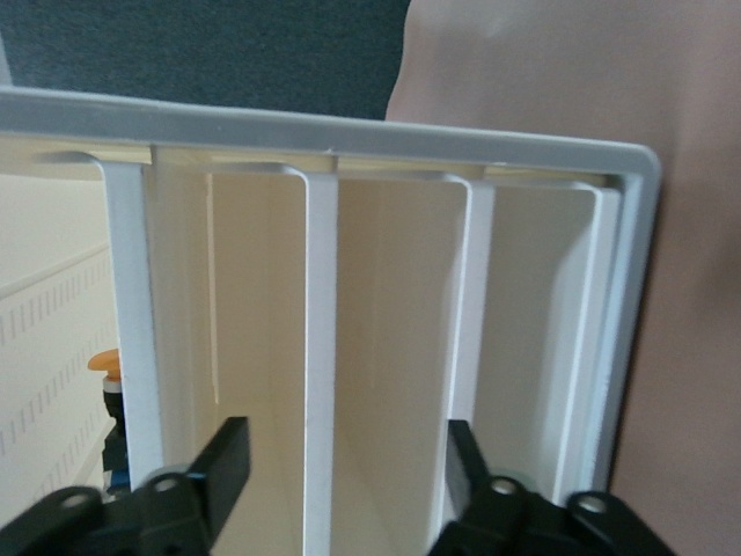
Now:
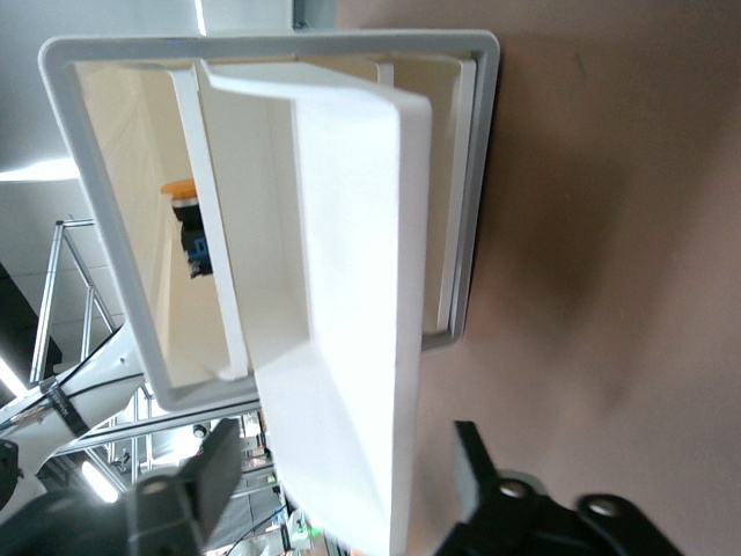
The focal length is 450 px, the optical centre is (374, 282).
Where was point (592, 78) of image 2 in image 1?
out of view
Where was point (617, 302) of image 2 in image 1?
out of view
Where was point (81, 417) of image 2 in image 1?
out of view
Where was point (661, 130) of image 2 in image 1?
out of view
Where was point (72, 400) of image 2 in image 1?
out of view
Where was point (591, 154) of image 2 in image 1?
out of view
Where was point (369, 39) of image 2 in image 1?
[462, 140]
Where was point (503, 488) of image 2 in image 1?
on the gripper
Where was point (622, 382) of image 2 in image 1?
out of view
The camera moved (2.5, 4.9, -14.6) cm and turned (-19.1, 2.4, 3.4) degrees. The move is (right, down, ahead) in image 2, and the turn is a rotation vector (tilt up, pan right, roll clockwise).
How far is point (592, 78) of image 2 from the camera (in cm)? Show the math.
Same point in image 1: out of view, so can't triangulate
Depth by eye ≈ 25.8 cm
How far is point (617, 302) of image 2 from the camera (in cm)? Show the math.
Same point in image 1: out of view, so can't triangulate
Depth by eye ≈ 26.6 cm
